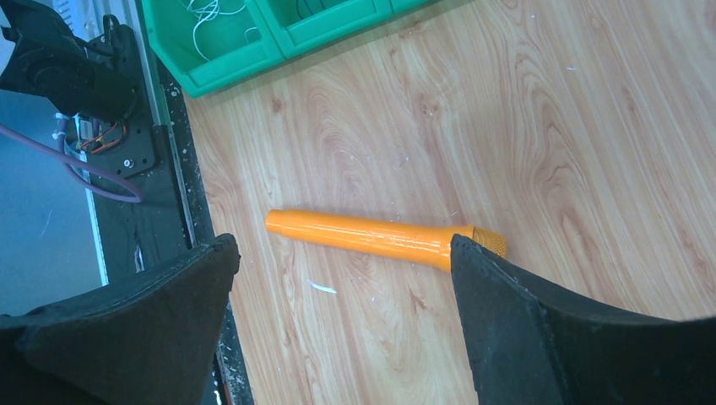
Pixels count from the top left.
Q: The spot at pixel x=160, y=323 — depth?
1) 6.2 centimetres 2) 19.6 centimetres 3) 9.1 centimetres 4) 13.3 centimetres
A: 3
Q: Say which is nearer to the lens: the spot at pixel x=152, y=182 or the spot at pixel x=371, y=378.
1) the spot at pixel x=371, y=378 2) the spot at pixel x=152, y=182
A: 1
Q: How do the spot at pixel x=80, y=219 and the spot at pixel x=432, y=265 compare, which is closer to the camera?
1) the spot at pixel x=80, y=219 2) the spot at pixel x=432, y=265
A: 2
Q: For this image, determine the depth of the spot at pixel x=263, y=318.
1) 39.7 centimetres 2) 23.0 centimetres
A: 1
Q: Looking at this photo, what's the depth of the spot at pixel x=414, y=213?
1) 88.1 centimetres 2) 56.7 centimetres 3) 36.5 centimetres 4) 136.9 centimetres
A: 3
